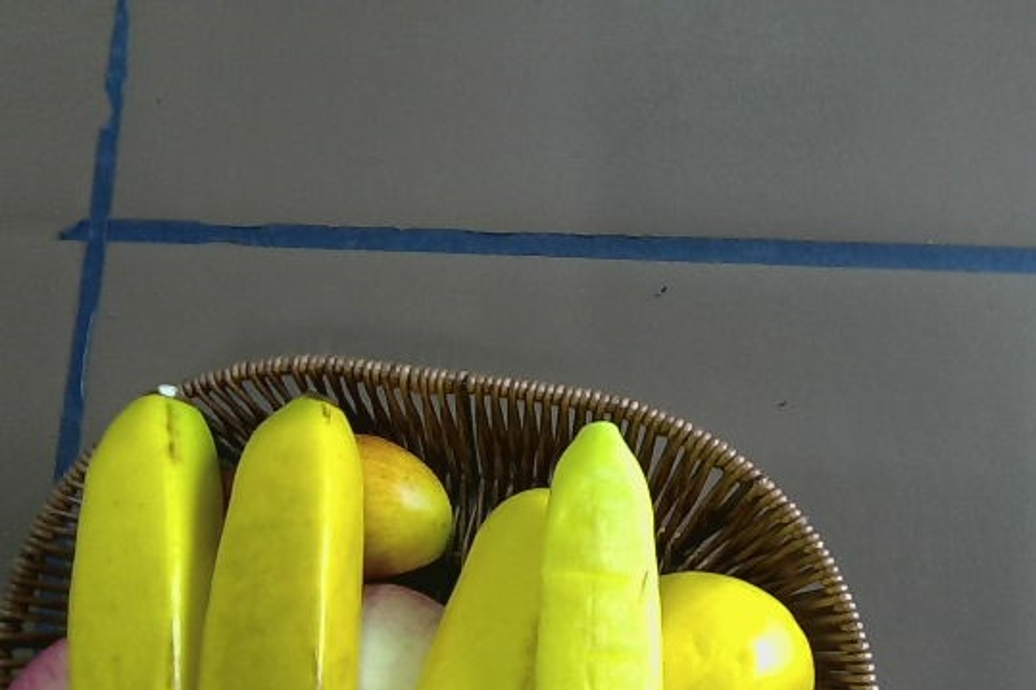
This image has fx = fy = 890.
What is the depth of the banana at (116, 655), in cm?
25.7
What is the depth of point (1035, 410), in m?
0.332
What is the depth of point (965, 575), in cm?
33.0
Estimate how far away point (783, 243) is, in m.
0.347
